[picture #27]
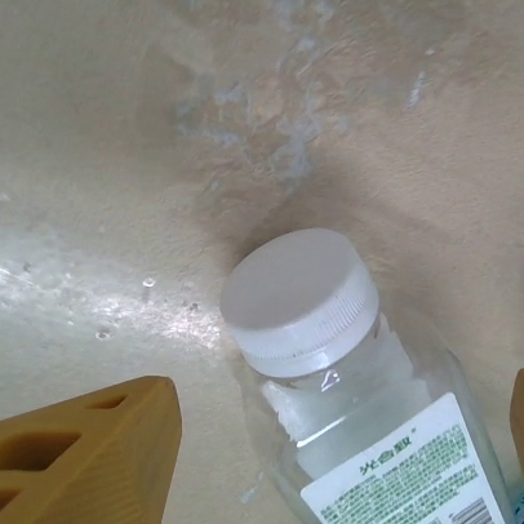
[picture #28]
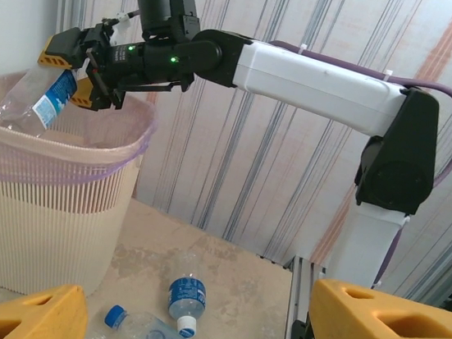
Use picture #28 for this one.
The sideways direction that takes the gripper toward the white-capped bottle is left.
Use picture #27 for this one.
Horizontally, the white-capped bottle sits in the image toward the right.
